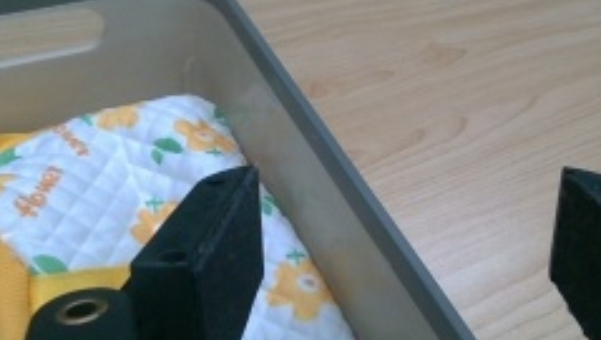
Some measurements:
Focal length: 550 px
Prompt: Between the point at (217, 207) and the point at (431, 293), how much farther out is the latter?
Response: 8.0 cm

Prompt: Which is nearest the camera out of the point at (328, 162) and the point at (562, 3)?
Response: the point at (328, 162)

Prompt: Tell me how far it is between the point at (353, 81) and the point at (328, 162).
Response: 17.1 cm

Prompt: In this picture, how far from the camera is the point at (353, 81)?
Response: 36.5 cm

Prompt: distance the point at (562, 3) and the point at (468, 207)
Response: 26.2 cm

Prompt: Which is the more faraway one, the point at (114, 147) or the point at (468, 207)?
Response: the point at (468, 207)

